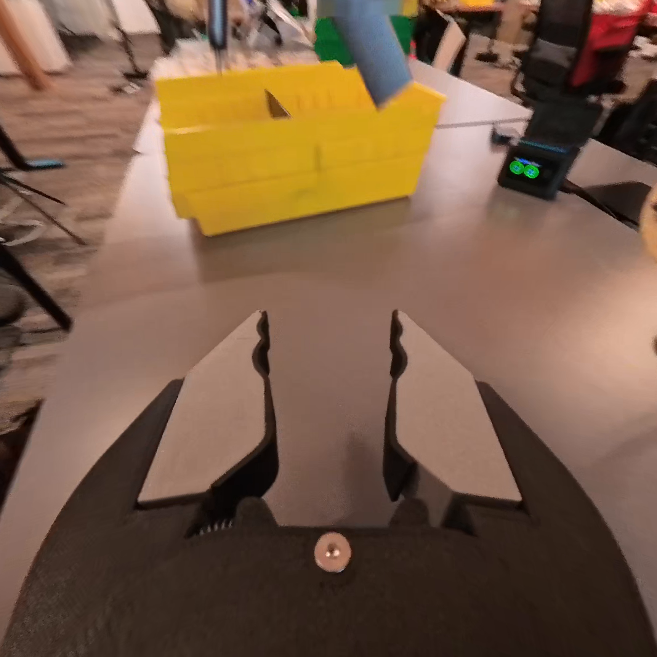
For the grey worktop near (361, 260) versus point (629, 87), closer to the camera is the grey worktop near (361, 260).
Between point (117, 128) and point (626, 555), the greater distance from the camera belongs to point (117, 128).
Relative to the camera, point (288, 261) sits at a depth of 316 mm.
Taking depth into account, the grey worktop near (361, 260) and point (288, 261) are 75 mm apart.
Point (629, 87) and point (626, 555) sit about 3790 mm from each other.
